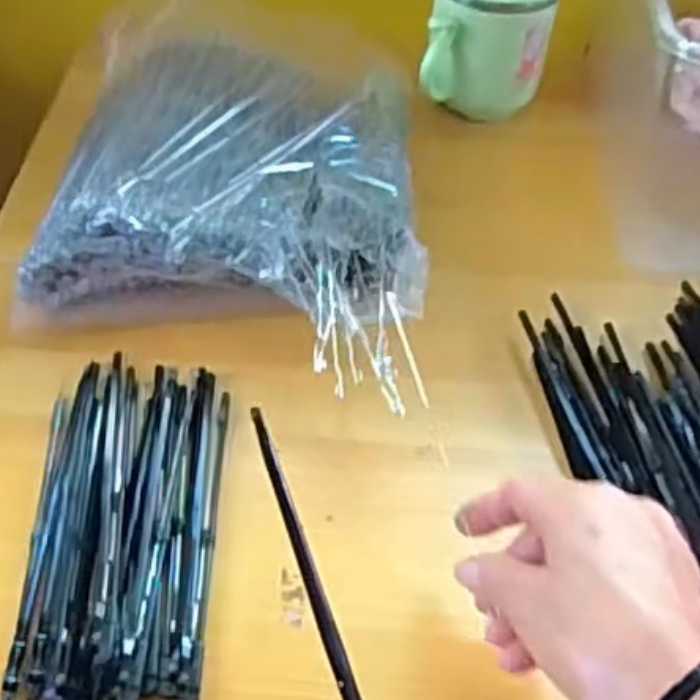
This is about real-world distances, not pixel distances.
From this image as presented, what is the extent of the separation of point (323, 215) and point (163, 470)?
166 millimetres

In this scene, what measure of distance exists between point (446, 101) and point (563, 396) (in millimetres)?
269

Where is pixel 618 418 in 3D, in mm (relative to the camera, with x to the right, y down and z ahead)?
(135, 37, 471)

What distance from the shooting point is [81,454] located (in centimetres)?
43.8

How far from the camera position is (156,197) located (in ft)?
1.65

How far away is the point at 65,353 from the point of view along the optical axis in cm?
48.8

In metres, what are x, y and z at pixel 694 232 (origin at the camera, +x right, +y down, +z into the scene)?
(0.213, -0.067, 0.608)

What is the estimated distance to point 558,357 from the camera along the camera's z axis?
507 mm

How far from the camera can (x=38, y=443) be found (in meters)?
0.45

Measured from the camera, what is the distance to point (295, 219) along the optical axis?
0.51 metres

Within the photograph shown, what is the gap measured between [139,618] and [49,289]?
208 mm

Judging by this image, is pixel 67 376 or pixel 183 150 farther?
pixel 183 150

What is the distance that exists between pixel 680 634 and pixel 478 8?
0.48 metres

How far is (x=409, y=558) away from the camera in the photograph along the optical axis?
0.42 metres

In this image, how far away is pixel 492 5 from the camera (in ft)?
2.12

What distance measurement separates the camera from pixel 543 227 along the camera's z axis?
0.62m

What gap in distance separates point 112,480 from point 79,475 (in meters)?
0.02

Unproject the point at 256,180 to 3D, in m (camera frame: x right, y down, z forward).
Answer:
(-0.052, -0.086, 0.529)

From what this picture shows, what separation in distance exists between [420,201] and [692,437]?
0.823 ft
